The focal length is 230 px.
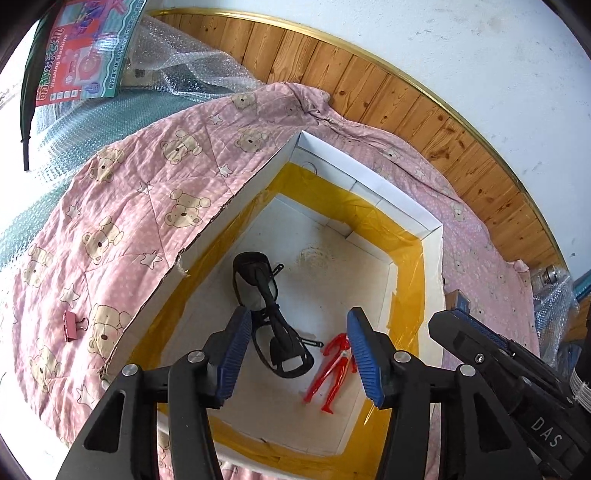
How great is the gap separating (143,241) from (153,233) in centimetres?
1.7

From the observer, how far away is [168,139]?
1.005 ft

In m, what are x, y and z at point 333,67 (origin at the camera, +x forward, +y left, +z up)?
(0.449, -0.091, 0.423)

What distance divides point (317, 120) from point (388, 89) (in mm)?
197

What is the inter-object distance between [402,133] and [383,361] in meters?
0.594

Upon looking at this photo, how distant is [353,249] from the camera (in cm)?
34.5

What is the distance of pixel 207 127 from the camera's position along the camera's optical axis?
0.352 metres

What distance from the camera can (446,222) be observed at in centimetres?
51.2

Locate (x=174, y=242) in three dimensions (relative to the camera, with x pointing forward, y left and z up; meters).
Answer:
(0.261, 0.150, -0.001)

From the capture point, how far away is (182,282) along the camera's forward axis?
0.156 meters

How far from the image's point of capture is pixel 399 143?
0.513 m

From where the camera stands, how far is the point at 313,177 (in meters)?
0.300

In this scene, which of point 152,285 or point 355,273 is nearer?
point 152,285

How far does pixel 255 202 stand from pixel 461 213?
22.70 inches

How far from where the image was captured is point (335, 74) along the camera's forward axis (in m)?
0.462

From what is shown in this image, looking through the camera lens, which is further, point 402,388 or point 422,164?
point 422,164

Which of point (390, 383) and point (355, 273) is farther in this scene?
point (355, 273)
